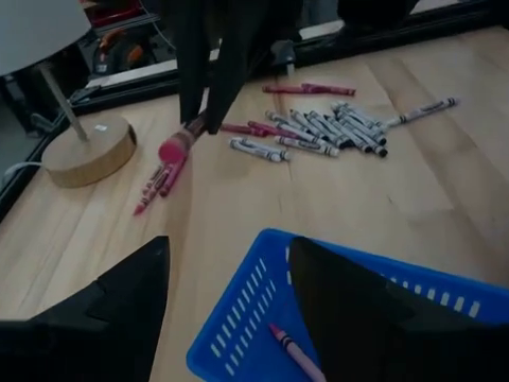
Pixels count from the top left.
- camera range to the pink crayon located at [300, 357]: 229 mm
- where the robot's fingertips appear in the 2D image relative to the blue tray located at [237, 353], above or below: above
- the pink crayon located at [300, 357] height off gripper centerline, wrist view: down: 125 mm
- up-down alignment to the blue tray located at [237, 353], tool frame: down: 128 mm
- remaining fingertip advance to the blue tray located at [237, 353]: 87 mm
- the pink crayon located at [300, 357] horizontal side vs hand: right
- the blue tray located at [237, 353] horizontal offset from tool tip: right: 12 mm
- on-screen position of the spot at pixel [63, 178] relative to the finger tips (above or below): above
